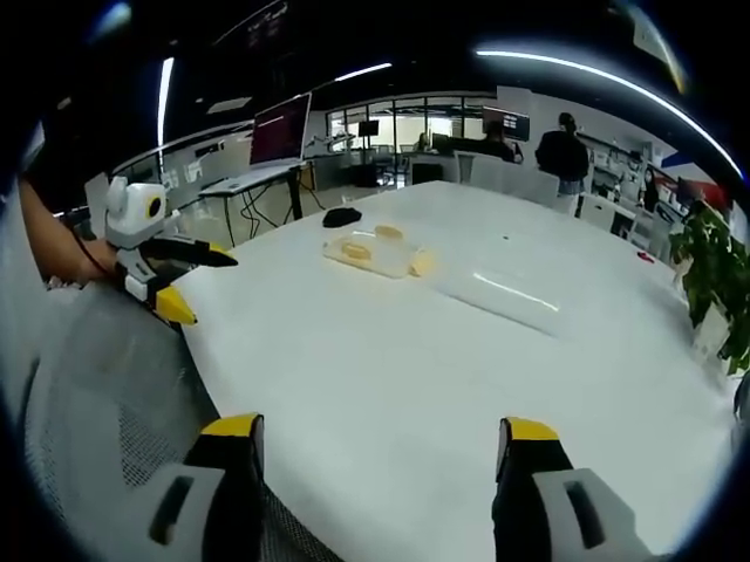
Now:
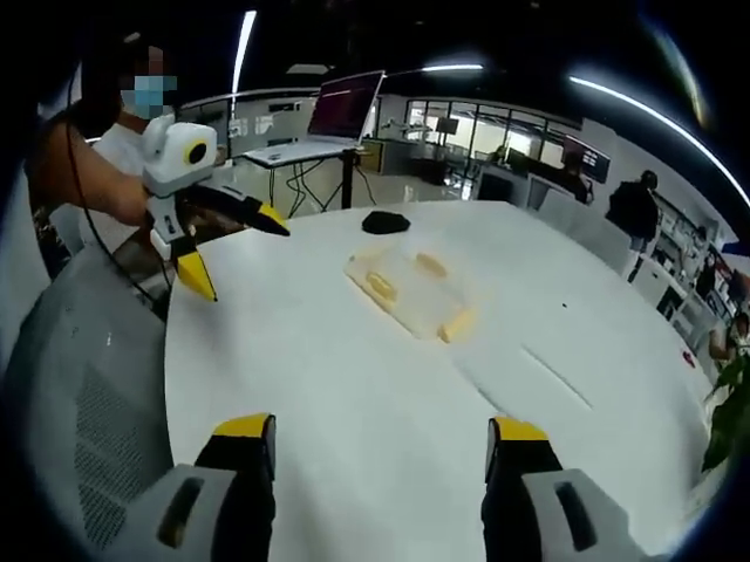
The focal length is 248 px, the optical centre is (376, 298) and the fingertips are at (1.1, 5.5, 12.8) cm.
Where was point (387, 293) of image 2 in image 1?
[362, 255]
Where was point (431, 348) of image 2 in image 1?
[407, 283]
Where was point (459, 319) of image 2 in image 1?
[422, 260]
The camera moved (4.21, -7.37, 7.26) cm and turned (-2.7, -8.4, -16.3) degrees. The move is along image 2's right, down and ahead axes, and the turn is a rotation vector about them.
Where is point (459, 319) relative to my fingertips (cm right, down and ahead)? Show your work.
Match in image 1: (422, 260)
Lens distortion: small
Corrected for the turn = (422, 260) rotated by (2.7, 8.4, 16.3) degrees = (472, 267)
Parallax in y = 267 - 319 = -52 px
Pixels from centre = 267 - 298 = -31 px
Depth = (focal length * move down - pixels from centre * move ahead) / parallax = (248 * (-7.37) - (-31) * 7.26) / (-52) = (-1827.76 - (-225.06)) / (-52) = -1602.7 / (-52) = 30.8 cm
Right of the camera ~ 10.7 cm
Down from the camera ~ 2.8 cm
Offset = (right, down, depth) - fingertips = (10.7, 2.8, 30.8) - (1.1, 5.5, 12.8) = (9.6, -2.7, 18.0) cm
If I closed now, would that point be between the fingertips? no
